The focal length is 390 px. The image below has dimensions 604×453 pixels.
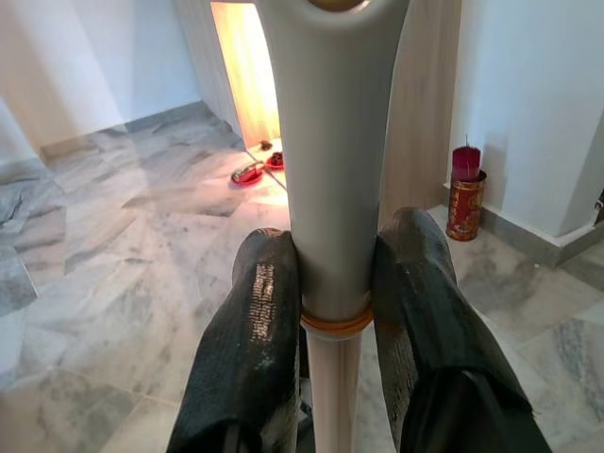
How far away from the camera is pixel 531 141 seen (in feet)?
3.252

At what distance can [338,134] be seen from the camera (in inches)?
2.74

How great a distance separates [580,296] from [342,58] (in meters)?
1.187

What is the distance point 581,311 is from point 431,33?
0.810 meters

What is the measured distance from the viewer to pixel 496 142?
1090 mm

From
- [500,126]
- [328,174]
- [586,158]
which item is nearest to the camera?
[328,174]

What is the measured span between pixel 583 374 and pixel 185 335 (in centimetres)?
97.8

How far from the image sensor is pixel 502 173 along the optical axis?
1.113 m

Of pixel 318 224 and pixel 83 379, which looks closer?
pixel 318 224

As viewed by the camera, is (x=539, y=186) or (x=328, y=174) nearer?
(x=328, y=174)

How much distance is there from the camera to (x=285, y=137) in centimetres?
7.6

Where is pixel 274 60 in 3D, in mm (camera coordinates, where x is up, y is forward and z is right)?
(29, 68, -5)

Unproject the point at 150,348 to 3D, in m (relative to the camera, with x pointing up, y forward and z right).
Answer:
(-0.340, 1.048, -0.422)

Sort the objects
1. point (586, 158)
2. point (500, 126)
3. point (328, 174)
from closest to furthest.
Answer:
1. point (328, 174)
2. point (586, 158)
3. point (500, 126)

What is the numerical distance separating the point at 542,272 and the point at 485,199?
0.884 feet

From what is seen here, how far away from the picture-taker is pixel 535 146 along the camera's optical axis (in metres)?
0.990

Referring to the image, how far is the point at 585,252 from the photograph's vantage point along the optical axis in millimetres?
1108

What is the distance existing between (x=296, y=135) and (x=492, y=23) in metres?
1.136

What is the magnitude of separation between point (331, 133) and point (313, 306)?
1.88 inches

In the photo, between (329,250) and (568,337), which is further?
(568,337)

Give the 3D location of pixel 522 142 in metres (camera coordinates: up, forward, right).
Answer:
(0.221, 1.018, 0.581)

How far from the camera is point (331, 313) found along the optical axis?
9.9 centimetres

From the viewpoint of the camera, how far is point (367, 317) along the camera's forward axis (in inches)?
4.12
